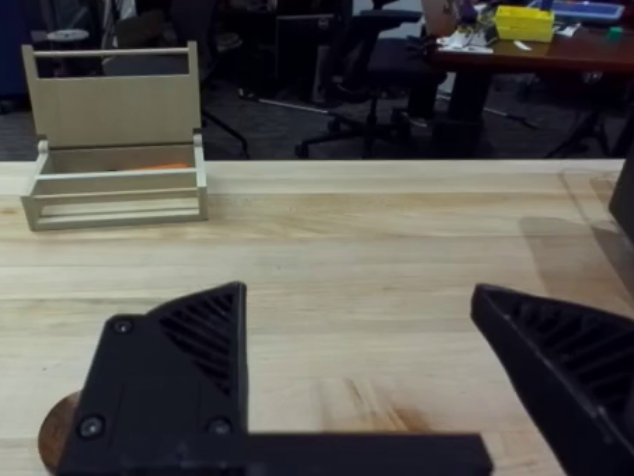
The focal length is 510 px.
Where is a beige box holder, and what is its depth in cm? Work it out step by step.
Position in the image: (119, 174)
Edges: (42, 138), (198, 134)
Size in pixels = sqrt((198 - 42)^2 + (138 - 134)^2) = 156 px
Actual size ≈ 18.3 cm
Depth = focal length * actual size / size in pixels = 510 * 18.3 / 156 = 59.8 cm
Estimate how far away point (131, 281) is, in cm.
47.0
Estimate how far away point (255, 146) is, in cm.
279.8
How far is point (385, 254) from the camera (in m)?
0.505
